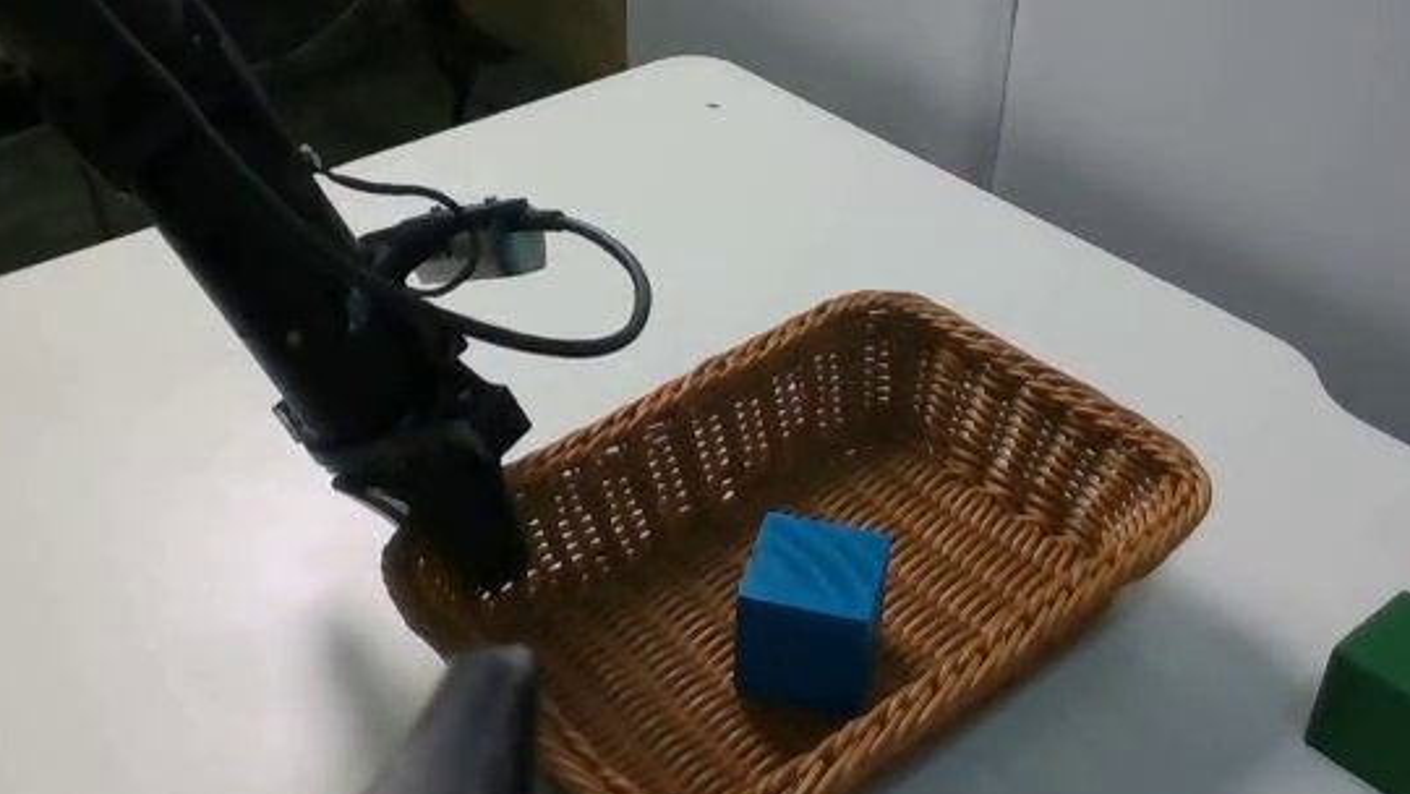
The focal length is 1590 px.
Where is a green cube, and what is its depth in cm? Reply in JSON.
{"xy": [1385, 696], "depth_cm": 57.3}
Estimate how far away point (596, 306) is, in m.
0.87
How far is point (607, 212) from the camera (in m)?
0.95
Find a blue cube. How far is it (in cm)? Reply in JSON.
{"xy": [813, 612], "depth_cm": 57.8}
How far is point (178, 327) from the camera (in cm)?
85.2
